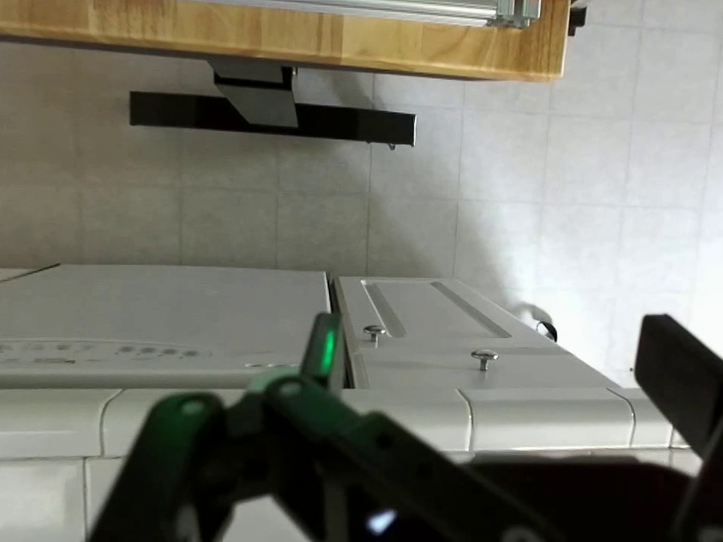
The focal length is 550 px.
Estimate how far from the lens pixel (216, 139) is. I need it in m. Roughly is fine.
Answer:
That's 1.36 meters.
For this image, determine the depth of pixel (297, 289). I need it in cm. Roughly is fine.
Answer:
Close to 110 centimeters.
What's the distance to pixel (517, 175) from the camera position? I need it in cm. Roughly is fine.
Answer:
Looks like 144 centimeters.
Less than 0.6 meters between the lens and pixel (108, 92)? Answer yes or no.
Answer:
No
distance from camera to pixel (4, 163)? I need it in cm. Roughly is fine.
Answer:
Depth: 133 centimeters.
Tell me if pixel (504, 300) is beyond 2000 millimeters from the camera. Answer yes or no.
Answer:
No
